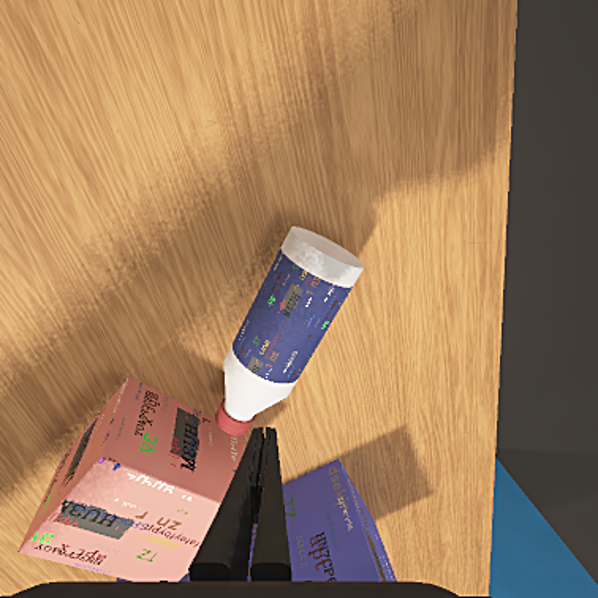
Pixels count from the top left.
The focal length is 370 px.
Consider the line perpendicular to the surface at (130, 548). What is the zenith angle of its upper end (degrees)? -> 0
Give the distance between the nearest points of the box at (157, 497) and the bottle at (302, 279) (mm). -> 24
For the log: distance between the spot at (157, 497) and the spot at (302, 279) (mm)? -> 179
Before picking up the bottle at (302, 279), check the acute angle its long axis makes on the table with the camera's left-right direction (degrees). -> 62
